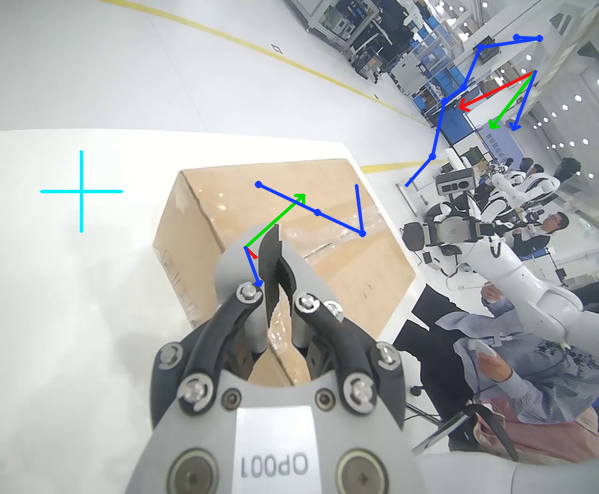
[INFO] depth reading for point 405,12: 370 centimetres
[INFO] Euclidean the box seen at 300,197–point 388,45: 580 centimetres
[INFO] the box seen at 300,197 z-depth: 27 centimetres
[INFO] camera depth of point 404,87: 584 centimetres
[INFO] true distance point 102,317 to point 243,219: 20 centimetres
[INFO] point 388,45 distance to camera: 414 centimetres
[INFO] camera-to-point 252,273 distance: 10 centimetres
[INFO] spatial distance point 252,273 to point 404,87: 785 centimetres
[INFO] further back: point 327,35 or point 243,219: Point 327,35
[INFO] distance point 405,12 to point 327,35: 163 centimetres
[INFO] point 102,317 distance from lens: 24 centimetres
